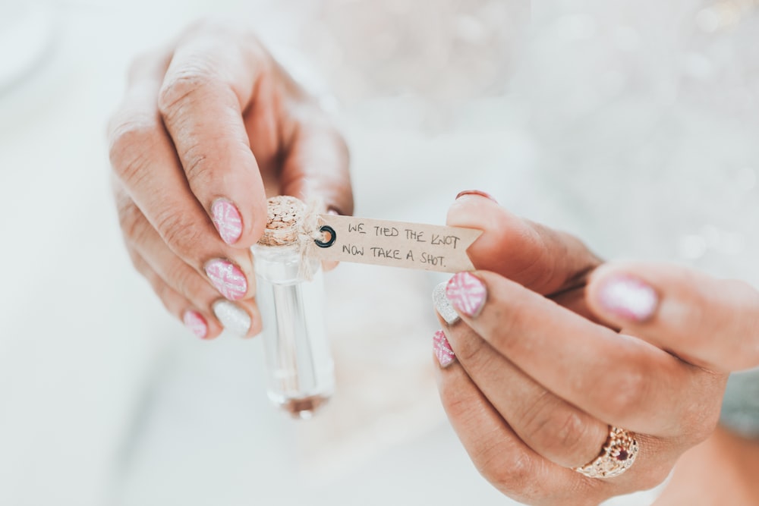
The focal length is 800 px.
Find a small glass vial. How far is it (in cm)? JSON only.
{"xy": [291, 313], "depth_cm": 29.0}
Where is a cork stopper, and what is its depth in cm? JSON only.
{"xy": [282, 221], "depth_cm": 26.7}
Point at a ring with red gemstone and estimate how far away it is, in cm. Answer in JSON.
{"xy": [612, 456], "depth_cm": 26.2}
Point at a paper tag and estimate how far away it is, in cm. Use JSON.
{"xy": [397, 243], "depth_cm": 24.8}
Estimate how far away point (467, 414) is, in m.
0.26
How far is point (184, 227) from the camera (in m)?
0.28
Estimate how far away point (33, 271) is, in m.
0.38
